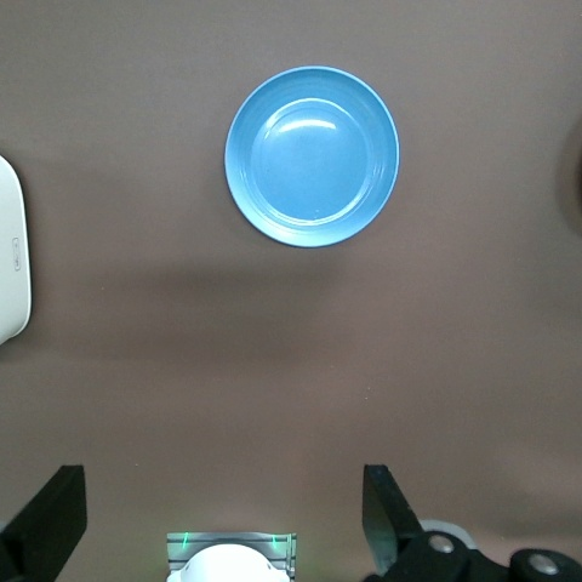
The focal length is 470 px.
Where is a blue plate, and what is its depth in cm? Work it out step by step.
Position in the image: (313, 150)
Endpoints: (312, 67), (312, 246)
Apparent size = 246 - 67 = 179 px
Actual size ~ 19.9 cm
Distance from the camera = focal length * actual size / apparent size = 470 * 19.9 / 179 = 52.3 cm
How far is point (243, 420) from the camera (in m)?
0.652
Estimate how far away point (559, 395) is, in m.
0.657
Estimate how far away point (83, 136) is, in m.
0.543
